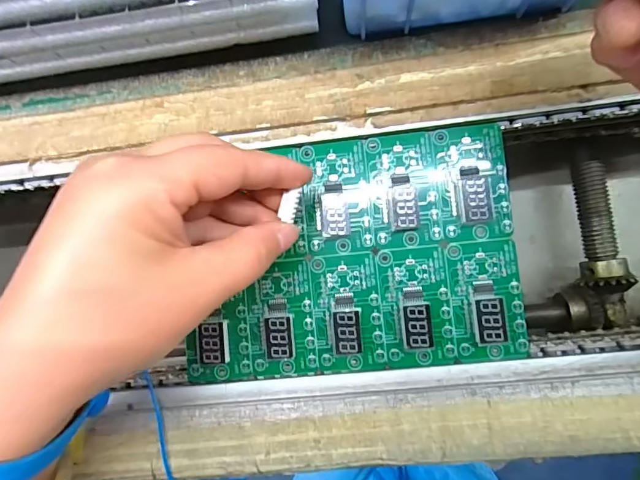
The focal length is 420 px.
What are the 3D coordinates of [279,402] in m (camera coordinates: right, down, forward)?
(-0.021, 0.085, 0.220)

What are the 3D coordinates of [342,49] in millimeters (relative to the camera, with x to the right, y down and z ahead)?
(12, -102, 226)

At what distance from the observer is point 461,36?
0.725 ft

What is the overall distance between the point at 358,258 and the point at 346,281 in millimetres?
15

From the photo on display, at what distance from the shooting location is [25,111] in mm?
241

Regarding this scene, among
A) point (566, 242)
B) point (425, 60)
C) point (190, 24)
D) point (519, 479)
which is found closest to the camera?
point (190, 24)

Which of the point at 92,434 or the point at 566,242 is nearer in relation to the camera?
the point at 92,434

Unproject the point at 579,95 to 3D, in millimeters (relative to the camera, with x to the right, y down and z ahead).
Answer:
(135, -75, 220)

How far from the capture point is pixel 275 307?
0.23 meters

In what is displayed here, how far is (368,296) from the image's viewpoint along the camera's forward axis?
229mm

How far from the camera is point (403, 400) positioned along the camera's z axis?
21.3cm

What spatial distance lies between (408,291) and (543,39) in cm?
14.7

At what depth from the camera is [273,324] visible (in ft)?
0.74

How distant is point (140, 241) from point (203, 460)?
0.14 meters

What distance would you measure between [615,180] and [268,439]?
31.3 centimetres

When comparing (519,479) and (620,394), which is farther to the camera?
(519,479)

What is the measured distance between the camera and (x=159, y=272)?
0.459ft

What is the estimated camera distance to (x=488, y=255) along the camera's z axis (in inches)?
8.83

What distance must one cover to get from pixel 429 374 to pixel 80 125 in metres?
0.23

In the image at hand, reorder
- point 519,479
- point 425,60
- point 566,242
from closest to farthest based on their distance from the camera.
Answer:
point 425,60, point 566,242, point 519,479

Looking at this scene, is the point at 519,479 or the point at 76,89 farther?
the point at 519,479

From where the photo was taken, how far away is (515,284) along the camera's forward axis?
22.1 cm

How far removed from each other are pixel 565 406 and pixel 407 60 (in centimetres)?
19.1
